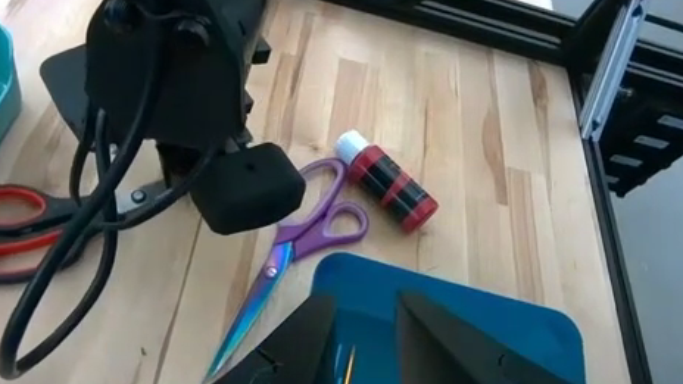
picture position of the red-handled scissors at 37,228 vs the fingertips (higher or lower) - higher
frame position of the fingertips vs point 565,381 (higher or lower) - higher
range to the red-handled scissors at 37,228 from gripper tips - 301 mm
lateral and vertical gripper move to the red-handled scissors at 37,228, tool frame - left 208 mm; down 59 mm
